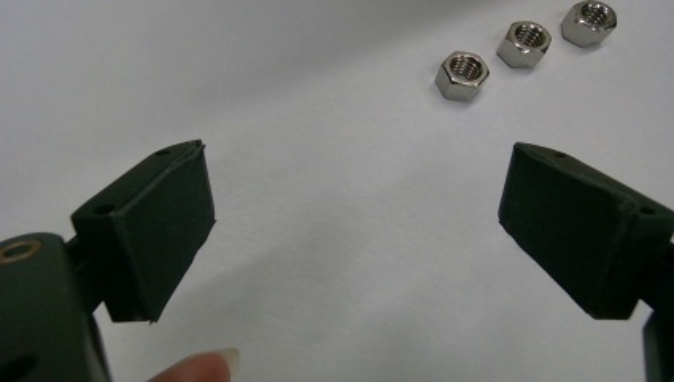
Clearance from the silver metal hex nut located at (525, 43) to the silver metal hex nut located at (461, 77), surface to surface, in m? 0.018 meters.
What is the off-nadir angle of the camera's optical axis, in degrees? 23°.
